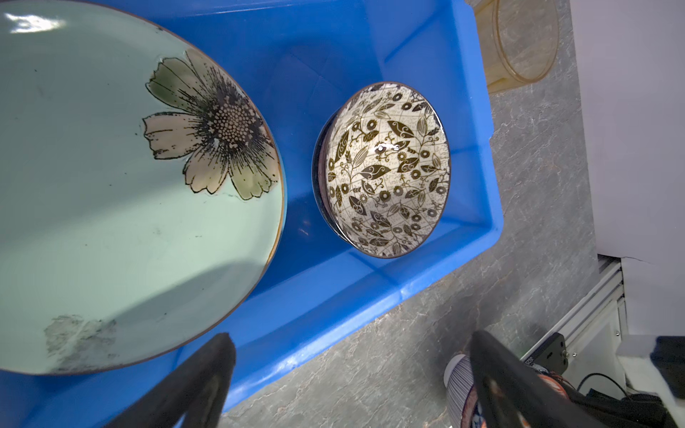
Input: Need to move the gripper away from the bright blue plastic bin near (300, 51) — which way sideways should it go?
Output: right
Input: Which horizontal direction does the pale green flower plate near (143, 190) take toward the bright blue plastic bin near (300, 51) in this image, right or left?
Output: right
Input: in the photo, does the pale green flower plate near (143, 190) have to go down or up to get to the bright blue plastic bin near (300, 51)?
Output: up
